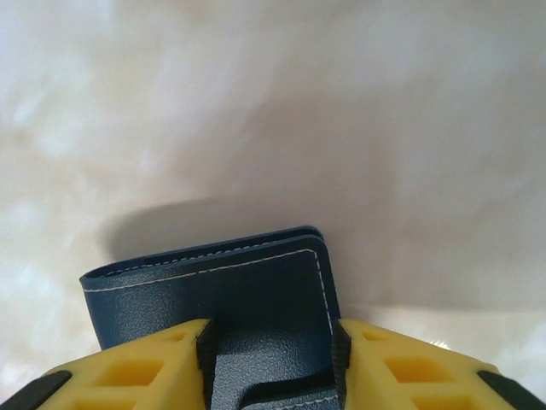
Please report the distance between the lens and the card holder located at [213, 282]. Round it. Tell me briefly.
Answer:
That's 0.09 metres.
Please report the distance between the lens and the point at [88, 114]. Round it. Tell me briefly.
Answer:
That's 0.10 metres.
Please report the distance between the lens and the point at [423, 228]. Round it. Tell me briefly.
Answer:
That's 0.10 metres.
